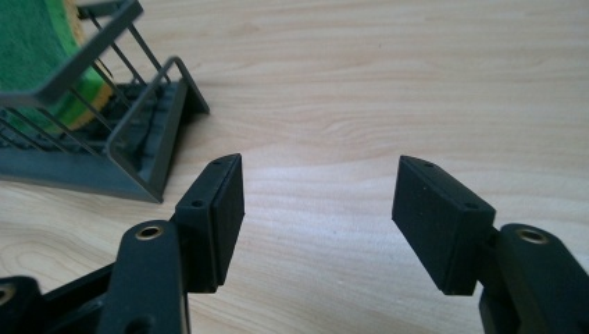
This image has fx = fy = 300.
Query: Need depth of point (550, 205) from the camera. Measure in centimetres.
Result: approx. 15.6 centimeters
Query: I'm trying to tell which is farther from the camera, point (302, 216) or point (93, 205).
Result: point (93, 205)
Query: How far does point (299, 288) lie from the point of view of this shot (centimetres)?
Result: approx. 16.2 centimeters
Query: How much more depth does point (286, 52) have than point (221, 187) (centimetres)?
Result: approx. 21.2 centimeters
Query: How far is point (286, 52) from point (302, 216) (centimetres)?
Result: approx. 18.1 centimeters
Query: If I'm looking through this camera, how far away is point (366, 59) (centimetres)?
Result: approx. 26.0 centimeters
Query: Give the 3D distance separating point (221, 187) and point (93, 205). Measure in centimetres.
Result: approx. 20.6 centimeters
